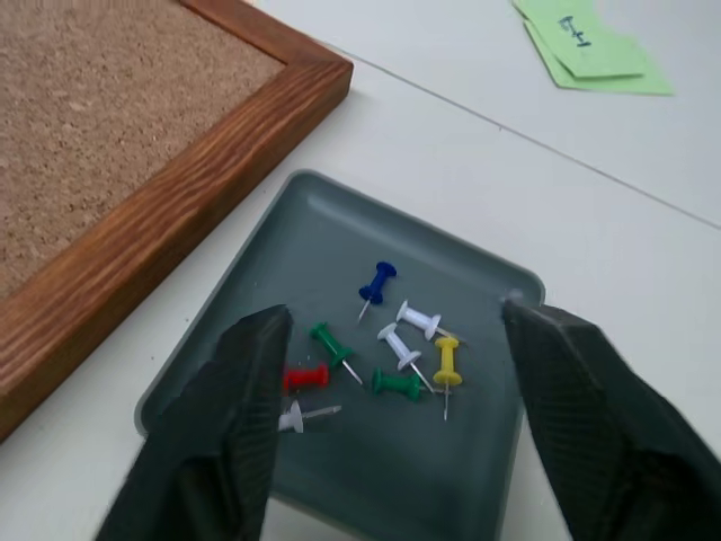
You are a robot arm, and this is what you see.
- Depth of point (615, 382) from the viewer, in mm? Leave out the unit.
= 66
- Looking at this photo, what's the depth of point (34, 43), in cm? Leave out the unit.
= 14.6
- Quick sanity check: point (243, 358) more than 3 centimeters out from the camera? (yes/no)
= Yes.
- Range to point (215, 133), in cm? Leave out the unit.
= 14.3
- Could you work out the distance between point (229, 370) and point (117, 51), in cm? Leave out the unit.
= 13.7
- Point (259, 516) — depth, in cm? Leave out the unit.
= 7.3
